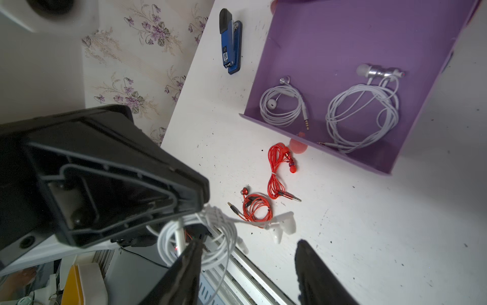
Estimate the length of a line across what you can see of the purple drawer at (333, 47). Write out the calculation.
Real span ≈ 20.3 cm
Opposite edges: (271, 22), (431, 88)
Span in pixels = √((431 - 271)² + (88 - 22)²) = 173 px
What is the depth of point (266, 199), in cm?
31.6
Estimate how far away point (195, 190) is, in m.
0.088
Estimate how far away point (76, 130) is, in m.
0.087
